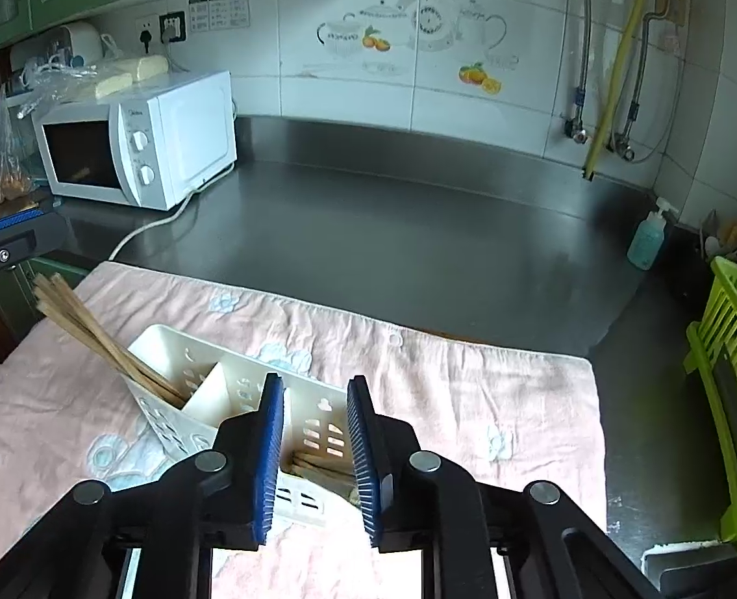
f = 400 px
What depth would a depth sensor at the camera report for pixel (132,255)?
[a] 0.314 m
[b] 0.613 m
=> b
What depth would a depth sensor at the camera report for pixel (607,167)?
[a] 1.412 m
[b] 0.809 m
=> b
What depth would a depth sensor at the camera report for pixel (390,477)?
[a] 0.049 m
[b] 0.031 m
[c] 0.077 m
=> c
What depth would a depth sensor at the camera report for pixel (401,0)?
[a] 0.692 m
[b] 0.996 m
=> a
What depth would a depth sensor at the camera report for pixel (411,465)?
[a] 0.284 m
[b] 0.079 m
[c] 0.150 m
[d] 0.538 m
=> b
